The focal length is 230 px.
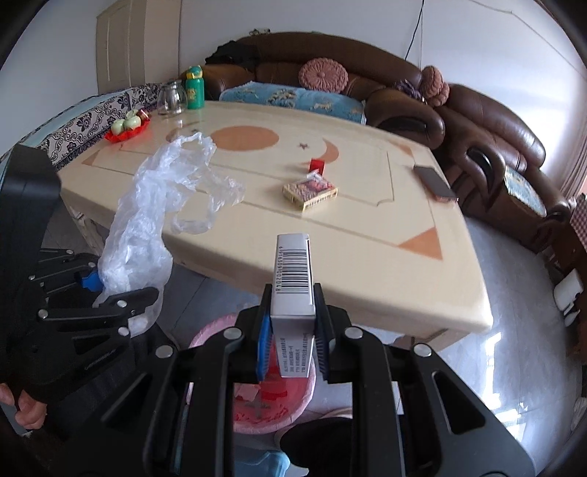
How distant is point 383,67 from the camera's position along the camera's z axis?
4.178ft

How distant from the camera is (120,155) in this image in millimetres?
505

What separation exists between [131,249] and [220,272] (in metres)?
0.209

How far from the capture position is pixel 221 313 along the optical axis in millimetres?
710

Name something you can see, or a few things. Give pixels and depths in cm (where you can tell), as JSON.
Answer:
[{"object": "bottle", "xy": [194, 88], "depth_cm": 73.6}, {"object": "tray", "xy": [125, 134], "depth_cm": 55.4}, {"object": "box", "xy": [294, 271], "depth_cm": 11.4}, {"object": "sofa", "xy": [477, 128]}, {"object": "bench", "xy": [367, 257], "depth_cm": 34.1}]

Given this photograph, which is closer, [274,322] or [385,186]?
[274,322]

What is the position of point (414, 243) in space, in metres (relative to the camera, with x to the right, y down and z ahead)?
(0.220, 0.014, 0.373)

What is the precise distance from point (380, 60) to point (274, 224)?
1.755m

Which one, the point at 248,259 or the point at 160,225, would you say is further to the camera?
the point at 248,259

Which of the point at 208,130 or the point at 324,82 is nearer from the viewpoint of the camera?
the point at 208,130

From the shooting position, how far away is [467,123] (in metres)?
1.047

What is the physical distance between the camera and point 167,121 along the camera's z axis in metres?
0.695

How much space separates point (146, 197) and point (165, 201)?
1.6 centimetres

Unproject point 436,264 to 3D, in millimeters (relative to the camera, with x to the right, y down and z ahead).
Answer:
(254, 51, 343)

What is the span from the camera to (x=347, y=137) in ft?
2.249

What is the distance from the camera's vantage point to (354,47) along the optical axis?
126.7cm

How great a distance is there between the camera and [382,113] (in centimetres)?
107.8

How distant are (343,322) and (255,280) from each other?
252mm
